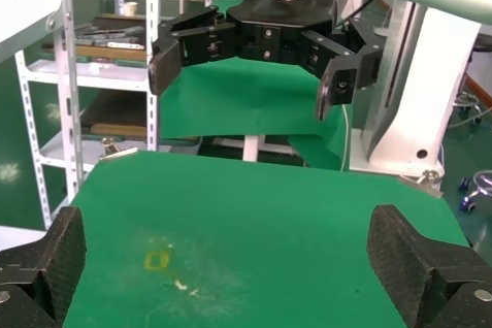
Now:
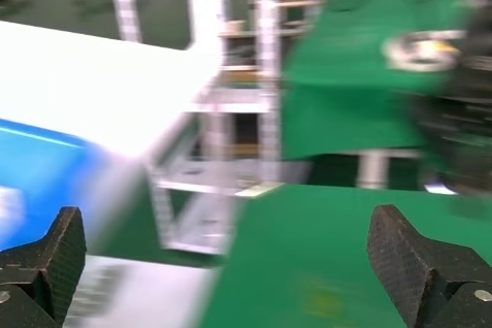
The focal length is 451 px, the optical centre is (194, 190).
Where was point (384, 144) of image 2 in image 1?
[257, 131]
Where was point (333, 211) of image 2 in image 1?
[185, 176]
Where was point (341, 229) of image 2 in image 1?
[190, 192]
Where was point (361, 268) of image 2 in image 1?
[201, 227]
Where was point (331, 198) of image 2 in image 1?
[186, 164]
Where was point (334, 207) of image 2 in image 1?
[187, 172]
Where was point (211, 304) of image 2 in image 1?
hidden
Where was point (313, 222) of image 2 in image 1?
[163, 184]
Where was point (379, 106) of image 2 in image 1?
[253, 93]
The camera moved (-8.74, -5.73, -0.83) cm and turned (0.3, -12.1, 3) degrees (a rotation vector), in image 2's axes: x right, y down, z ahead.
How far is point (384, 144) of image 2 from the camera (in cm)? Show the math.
Match in image 1: (257, 131)
Lens distortion: small
With the camera's turn undone = (257, 131) rotated by (-0.3, 12.1, -3) degrees = (355, 124)
Disparity in x = 355 - 384 = -29 px
Pixels from centre = 355 - 194 = 161 px
Depth = (focal length × move right - pixels from centre × move ahead) / disparity = (451 × (-8.74) - 161 × (-0.83)) / (-29) = (-3941.74 - (-133.63)) / (-29) = -3808.11 / (-29) = 131.3 cm
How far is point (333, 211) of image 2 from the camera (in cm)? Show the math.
Match in image 1: (185, 176)
Lens distortion: small
With the camera's turn undone = (185, 176) rotated by (-0.3, 12.1, -3) degrees = (281, 176)
Disparity in x = 281 - 333 = -52 px
Pixels from centre = 281 - 194 = 87 px
Depth = (focal length × move right - pixels from centre × move ahead) / disparity = (451 × (-8.74) - 87 × (-0.83)) / (-52) = (-3941.74 - (-72.21)) / (-52) = -3869.53 / (-52) = 74.4 cm
